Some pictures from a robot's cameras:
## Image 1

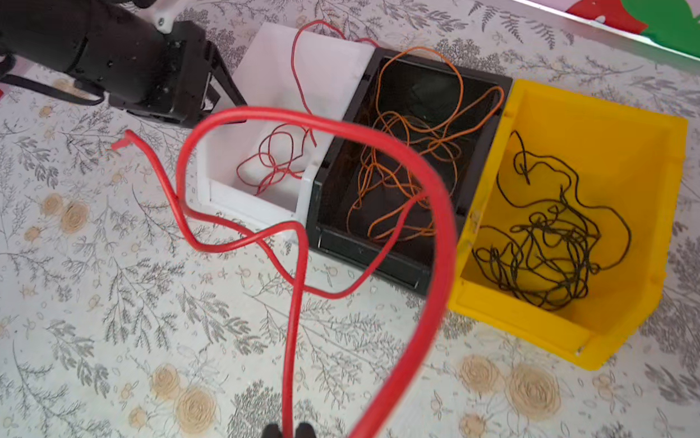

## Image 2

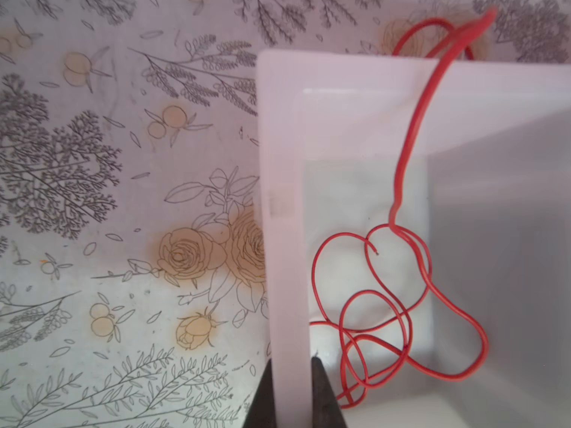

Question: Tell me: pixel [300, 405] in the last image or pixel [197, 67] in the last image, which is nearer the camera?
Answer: Pixel [300, 405] in the last image is the nearer one.

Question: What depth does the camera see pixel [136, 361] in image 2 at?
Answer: The depth is 5.2 in.

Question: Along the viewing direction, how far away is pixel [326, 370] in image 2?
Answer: Close to 5.8 in.

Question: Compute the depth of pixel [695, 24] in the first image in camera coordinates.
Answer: About 17.4 in from the camera.

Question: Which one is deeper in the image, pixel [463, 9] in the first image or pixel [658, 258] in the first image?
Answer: My answer is pixel [463, 9] in the first image.

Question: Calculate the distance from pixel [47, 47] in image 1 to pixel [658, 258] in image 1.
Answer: About 16.1 in.

